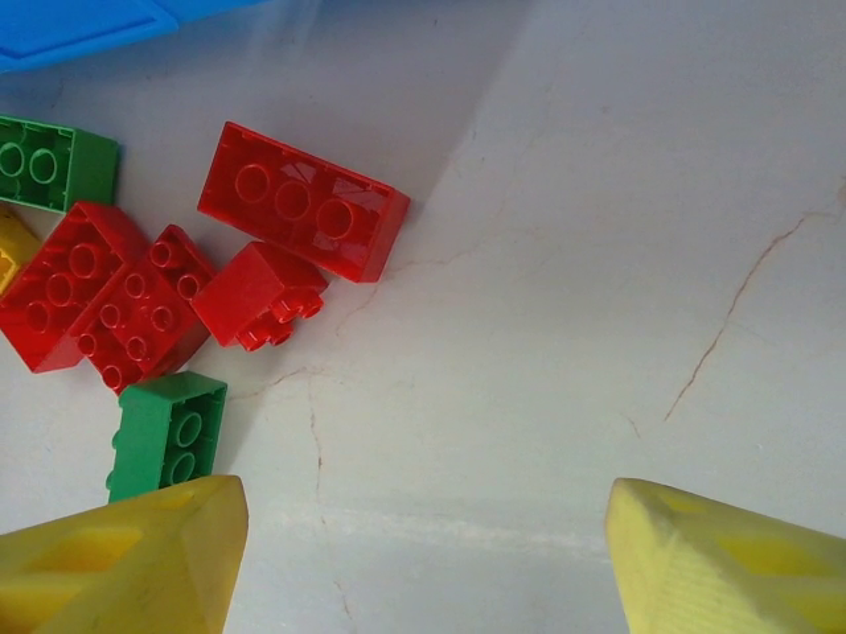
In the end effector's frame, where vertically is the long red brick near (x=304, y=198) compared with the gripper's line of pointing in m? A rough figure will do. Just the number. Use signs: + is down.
-0.03

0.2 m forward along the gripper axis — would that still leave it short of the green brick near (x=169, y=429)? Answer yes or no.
No

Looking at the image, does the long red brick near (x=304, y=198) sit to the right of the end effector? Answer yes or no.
No

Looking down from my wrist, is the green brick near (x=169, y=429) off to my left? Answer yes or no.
Yes

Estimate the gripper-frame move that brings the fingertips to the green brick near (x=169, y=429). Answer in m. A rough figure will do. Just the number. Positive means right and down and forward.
[-0.09, 0.05, 0.08]

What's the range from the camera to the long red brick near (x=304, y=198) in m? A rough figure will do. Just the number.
0.17

